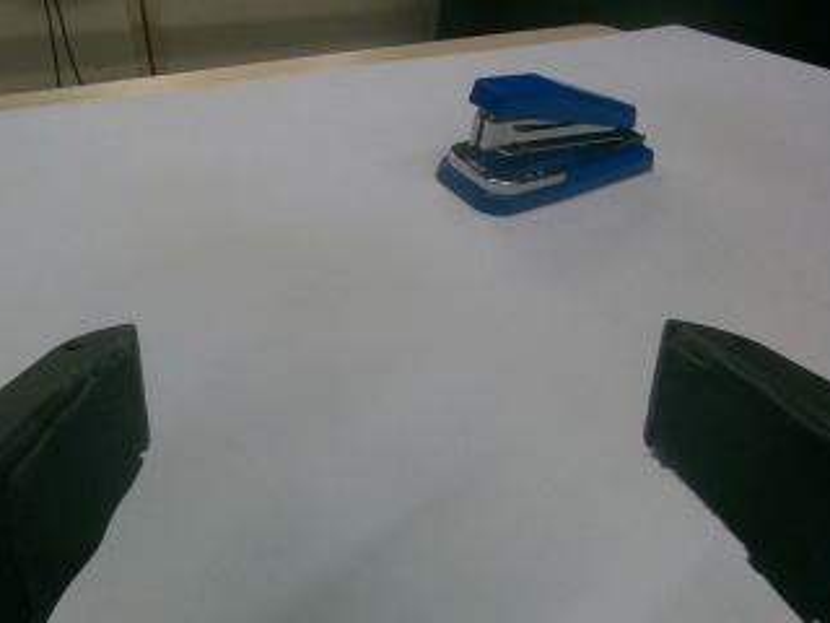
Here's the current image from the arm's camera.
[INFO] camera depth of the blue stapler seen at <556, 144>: 30 centimetres
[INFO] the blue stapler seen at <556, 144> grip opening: 7 centimetres
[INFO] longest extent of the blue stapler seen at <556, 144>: 11 centimetres
